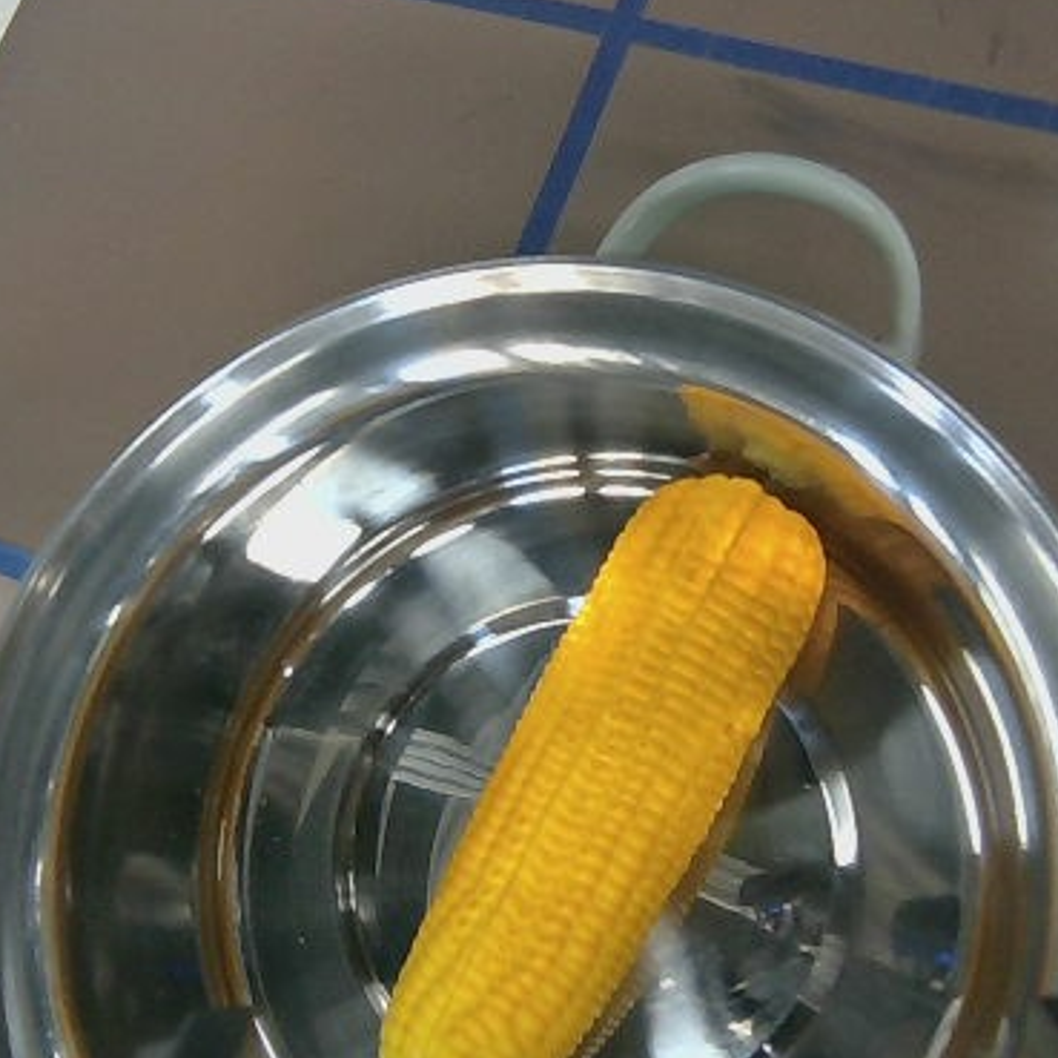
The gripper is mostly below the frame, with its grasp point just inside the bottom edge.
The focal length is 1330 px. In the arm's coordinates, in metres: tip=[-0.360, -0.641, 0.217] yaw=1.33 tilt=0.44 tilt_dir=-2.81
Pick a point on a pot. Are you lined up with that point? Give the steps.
Pot: pixel (265, 666)
Spot straight below the gripper: (757, 977)
Error right in the image ≈ -0.119 m
Error up in the image ≈ 0.077 m
Image right, in the arm's axes = (cos(yaw), sin(yaw)) = (cos(1.33), sin(1.33)) = (0.238, 0.971)
Image up, in the arm's axes = (-sin(yaw), cos(yaw)) = (-0.971, 0.238)
Move = error right × image right + error up × image up = -0.119 × (0.238, 0.971) + 0.077 × (-0.971, 0.238) = (-0.103, -0.097) m
New position = tip + move = (-0.360, -0.641) + (-0.103, -0.097) = (-0.463, -0.738) m
Length of the move = √((-0.103)² + (-0.097)²) = 0.141 m
Lined up (within 0.02 m)? 0.141 ≥ 0.02, so no
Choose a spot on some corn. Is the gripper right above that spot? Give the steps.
Corn: pixel (600, 801)
Spot straight below the gripper: (757, 977)
Error right in the image ≈ -0.027 m
Error up in the image ≈ 0.039 m
Image right, in the arm's axes = (cos(yaw), sin(yaw)) = (cos(1.33), sin(1.33)) = (0.238, 0.971)
Image up, in the arm's axes = (-sin(yaw), cos(yaw)) = (-0.971, 0.238)
Move = error right × image right + error up × image up = -0.027 × (0.238, 0.971) + 0.039 × (-0.971, 0.238) = (-0.044, -0.017) m
New position = tip + move = (-0.360, -0.641) + (-0.044, -0.017) = (-0.404, -0.658) m
Length of the move = √((-0.044)² + (-0.017)²) = 0.047 m
Lined up (within 0.02 m)? 0.047 ≥ 0.02, so no
